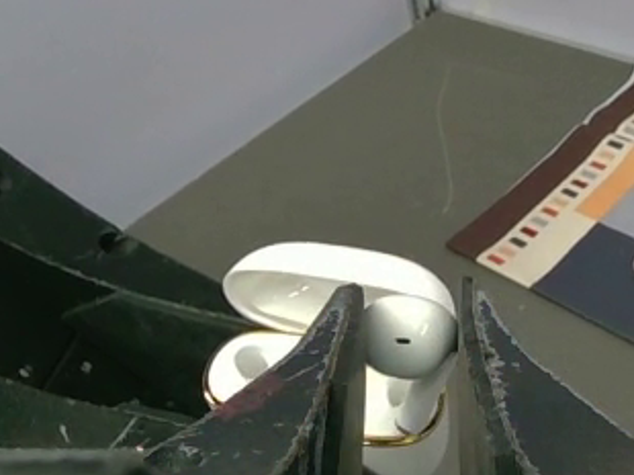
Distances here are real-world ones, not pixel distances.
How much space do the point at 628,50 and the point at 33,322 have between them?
71.9 centimetres

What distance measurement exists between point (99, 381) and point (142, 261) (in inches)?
1.51

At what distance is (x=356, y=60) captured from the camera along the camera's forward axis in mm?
932

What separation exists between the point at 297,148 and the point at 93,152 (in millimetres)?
183

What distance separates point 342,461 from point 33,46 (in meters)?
0.670

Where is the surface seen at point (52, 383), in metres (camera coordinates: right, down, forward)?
(-0.066, 0.037, 0.217)

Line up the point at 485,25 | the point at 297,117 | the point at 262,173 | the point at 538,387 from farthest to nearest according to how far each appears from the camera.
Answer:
the point at 485,25, the point at 297,117, the point at 262,173, the point at 538,387

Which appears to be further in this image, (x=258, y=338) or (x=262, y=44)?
(x=262, y=44)

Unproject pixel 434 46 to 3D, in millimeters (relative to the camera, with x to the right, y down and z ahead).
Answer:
(130, -212, 870)

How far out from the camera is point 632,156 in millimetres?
655

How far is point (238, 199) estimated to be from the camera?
743 mm

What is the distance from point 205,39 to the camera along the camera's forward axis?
785 millimetres

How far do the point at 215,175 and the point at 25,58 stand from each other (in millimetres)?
192

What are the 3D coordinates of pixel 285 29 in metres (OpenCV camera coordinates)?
(-0.032, -0.218, 0.845)

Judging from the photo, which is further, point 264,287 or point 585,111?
point 585,111

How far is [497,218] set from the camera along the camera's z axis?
0.640 meters

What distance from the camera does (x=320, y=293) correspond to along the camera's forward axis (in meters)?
0.178

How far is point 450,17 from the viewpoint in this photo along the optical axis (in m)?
0.911

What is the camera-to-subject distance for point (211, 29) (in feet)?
2.579

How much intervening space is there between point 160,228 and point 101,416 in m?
0.563

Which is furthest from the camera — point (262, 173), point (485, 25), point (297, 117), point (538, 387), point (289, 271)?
point (485, 25)

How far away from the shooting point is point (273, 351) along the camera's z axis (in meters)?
0.183

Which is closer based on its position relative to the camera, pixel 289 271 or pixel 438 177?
pixel 289 271
